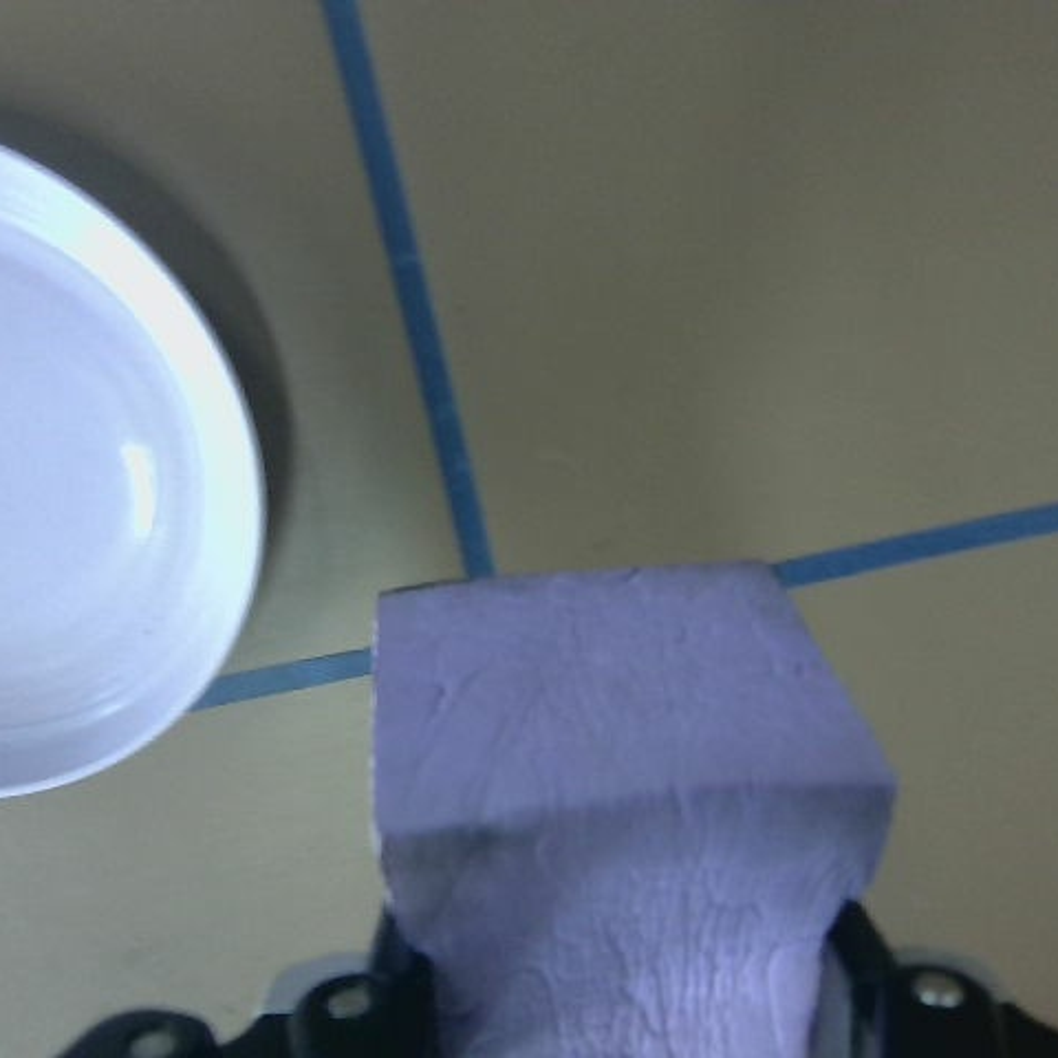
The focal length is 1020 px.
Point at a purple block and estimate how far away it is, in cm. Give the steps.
Pixel: (620, 807)
Endpoints: (375, 811), (891, 811)
Size in the image = 891 − 375 = 516 px
True size ≈ 6.4 cm
Depth = focal length × true size / size in the image = 1020 × 6.4 / 516 = 12.7 cm
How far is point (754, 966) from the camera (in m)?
0.130
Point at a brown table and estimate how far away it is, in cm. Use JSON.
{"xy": [807, 265], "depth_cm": 30.8}
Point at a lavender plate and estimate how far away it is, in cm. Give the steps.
Pixel: (7, 450)
Endpoints: (41, 168), (41, 790)
Size in the image = 790 − 168 = 622 px
True size ≈ 18.2 cm
Depth = focal length × true size / size in the image = 1020 × 18.2 / 622 = 29.8 cm
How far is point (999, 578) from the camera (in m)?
0.339
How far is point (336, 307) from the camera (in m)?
0.306
